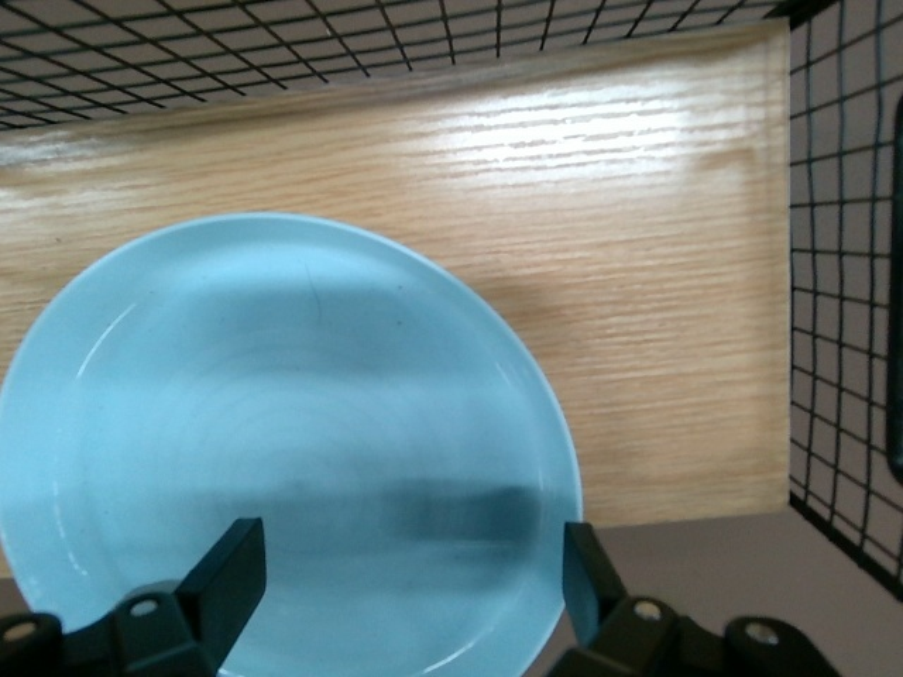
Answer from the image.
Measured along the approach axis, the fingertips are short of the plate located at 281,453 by 2.0 centimeters.
